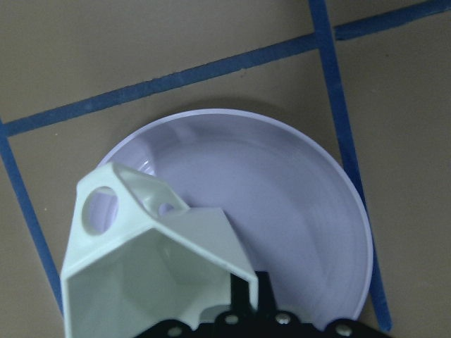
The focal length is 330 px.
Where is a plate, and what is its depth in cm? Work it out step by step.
Pixel: (290, 202)
Opposite edges: (164, 118), (369, 282)
Size in pixels = √((369 − 164)² + (282 − 118)²) = 263 px
Real size ≈ 16.8 cm
Distance = focal length × real size / size in pixels = 330 × 16.8 / 263 = 21.1 cm
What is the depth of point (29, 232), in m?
0.251
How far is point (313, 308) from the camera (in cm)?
23.3
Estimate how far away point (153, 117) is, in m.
0.226
